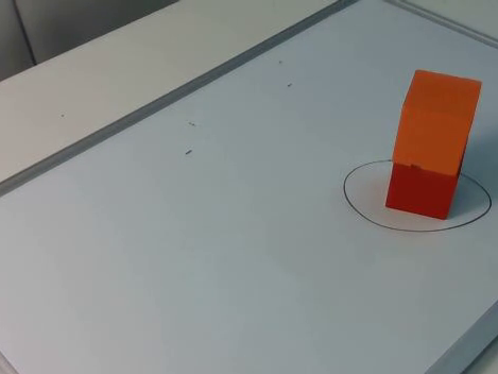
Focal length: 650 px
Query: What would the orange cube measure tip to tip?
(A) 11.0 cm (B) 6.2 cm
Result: A
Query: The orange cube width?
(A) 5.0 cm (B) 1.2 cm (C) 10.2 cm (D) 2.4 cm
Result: A
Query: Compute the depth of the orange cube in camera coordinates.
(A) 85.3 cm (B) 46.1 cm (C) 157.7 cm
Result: B
